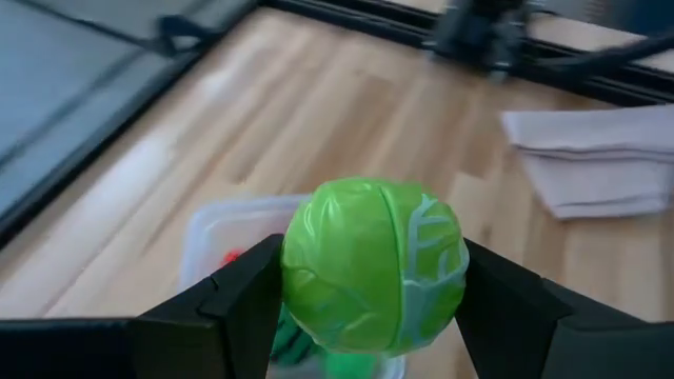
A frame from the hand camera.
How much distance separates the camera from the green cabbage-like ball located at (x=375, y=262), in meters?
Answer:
Close to 0.082 meters.
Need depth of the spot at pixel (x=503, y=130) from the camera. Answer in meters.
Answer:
Maybe 0.449 meters.
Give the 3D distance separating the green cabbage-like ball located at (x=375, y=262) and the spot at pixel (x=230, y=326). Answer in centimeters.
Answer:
About 3.6 centimeters, straight-line.
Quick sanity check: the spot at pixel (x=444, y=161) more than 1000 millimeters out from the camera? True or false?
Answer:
false
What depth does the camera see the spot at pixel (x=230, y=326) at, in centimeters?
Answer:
Depth: 6.1 centimeters.
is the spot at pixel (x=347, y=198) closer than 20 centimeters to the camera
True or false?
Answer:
true
